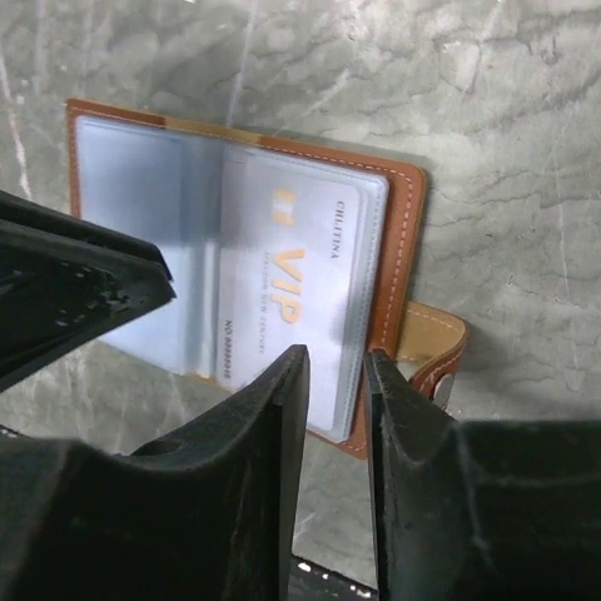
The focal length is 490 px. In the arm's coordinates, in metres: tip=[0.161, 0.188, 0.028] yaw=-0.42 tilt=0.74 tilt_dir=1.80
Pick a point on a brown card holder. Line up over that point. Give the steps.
Brown card holder: pixel (416, 332)
Going straight down, the gripper lands at: (361, 340)
Error right in the image ≈ 0.017 m
Error up in the image ≈ 0.004 m
Image right, in the arm's axes = (cos(yaw), sin(yaw)) = (cos(-0.42), sin(-0.42)) = (0.913, -0.408)
Image up, in the arm's axes = (-sin(yaw), cos(yaw)) = (0.408, 0.913)
Move = error right · image right + error up · image up = 0.017 · (0.913, -0.408) + 0.004 · (0.408, 0.913) = (0.017, -0.003) m
Target = tip + move = (0.161, 0.188) + (0.017, -0.003) = (0.178, 0.185) m
Distance to move = √(0.017² + (-0.003)²) = 0.017 m
Lined up before the move (within 0.02 m)? 0.017 < 0.02, so yes
